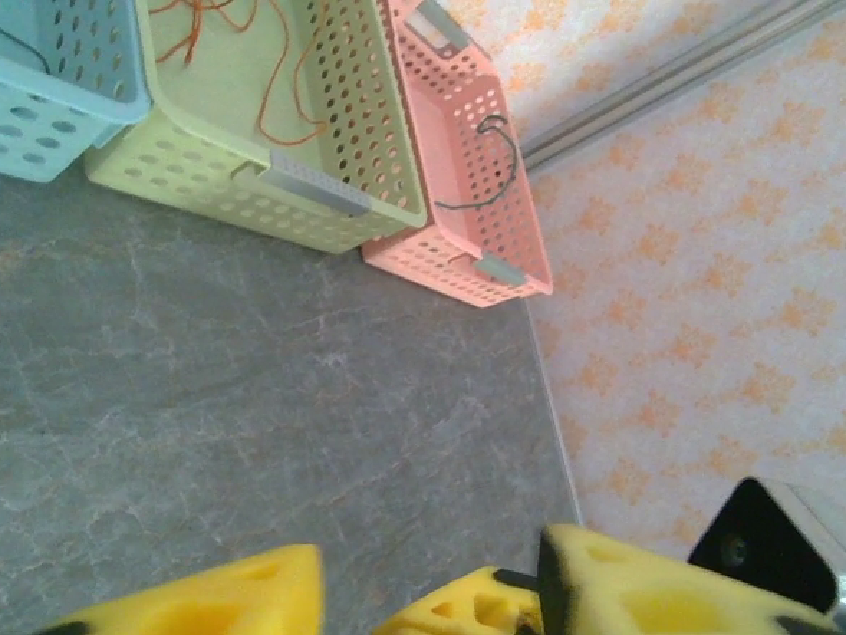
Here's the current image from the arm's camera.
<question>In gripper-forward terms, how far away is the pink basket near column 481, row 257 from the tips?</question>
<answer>37.8 centimeters</answer>
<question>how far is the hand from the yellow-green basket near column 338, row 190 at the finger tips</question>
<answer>27.2 centimeters</answer>
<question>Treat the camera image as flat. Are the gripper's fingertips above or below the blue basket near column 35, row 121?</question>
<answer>Below</answer>
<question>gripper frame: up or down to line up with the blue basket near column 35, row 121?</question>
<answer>Up</answer>
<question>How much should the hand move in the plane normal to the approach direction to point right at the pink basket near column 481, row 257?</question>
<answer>Right by 4.4 centimeters / down by 6.4 centimeters</answer>
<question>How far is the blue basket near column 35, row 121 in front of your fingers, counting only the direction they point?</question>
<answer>17.6 centimeters</answer>
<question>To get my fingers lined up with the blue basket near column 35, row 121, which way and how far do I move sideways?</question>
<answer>Left by 16.2 centimeters</answer>
